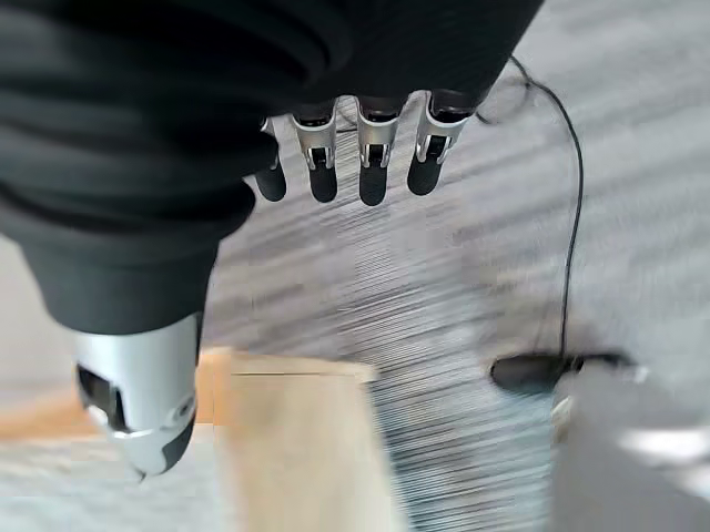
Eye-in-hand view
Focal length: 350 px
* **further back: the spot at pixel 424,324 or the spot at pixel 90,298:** spot at pixel 424,324
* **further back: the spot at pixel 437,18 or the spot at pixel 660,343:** spot at pixel 660,343
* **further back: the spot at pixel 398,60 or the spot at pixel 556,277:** spot at pixel 556,277
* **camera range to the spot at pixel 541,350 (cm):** 53.8
